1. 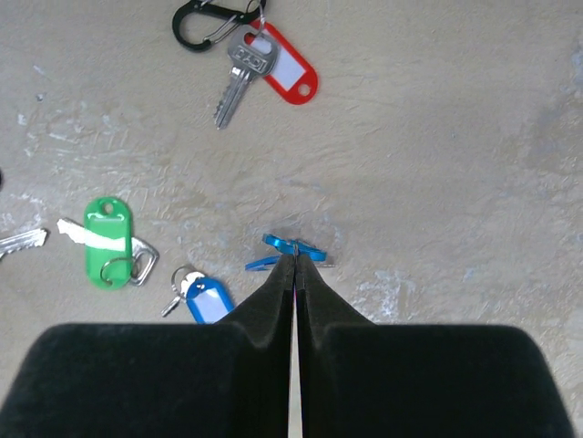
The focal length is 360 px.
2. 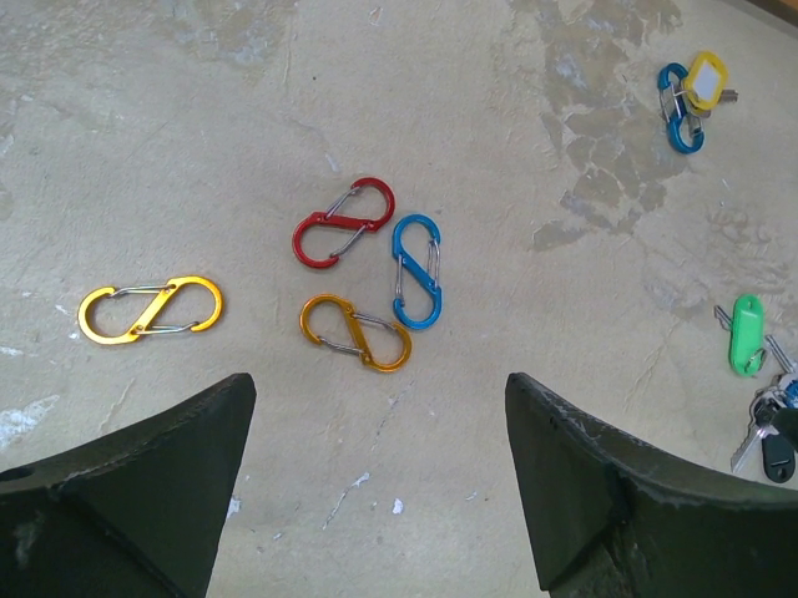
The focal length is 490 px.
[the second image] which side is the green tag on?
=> right
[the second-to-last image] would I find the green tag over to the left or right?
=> left
